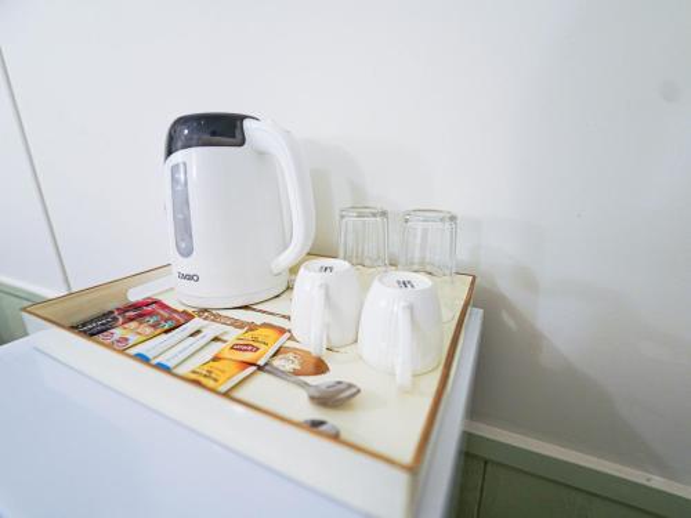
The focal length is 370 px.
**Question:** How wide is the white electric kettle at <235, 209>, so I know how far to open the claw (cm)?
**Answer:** Approximately 21.3 centimetres.

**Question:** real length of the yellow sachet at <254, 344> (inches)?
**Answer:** About 2.8 inches, I think.

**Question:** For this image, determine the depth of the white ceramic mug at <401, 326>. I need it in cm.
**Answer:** It's 27.7 centimetres away.

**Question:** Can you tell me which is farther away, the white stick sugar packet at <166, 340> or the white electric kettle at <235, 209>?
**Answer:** The white electric kettle is deeper.

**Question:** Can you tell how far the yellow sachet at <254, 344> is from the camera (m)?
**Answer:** Maybe 0.339 metres.

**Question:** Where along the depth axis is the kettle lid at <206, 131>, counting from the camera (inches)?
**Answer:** Estimated at 15.3 inches.

